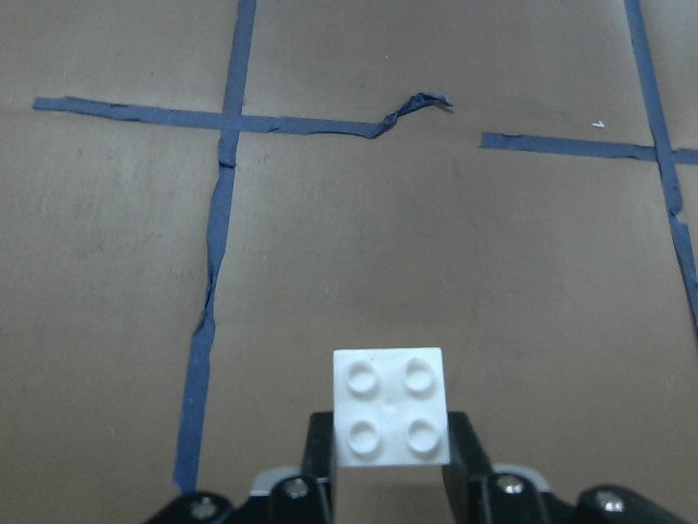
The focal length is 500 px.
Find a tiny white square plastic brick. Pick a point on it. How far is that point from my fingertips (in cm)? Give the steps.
Where the fingertips would meet: pixel (389, 448), depth ~ 16.0 cm
Tiny white square plastic brick: pixel (390, 417), depth ~ 14.0 cm
Ahead = object depth - fingertip depth = 14.0 - 16.0 = -2.0 cm
Right of the fingertips ~ -0.1 cm
Down from the fingertips ~ -1.6 cm
Straight-line distance = sqrt(ahead**2 + right**2 + down**2) = sqrt((-2.0)**2 + (-0.1)**2 + (-1.6)**2) = 2.6 cm
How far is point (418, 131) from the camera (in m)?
0.275
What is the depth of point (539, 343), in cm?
23.9
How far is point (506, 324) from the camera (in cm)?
24.1
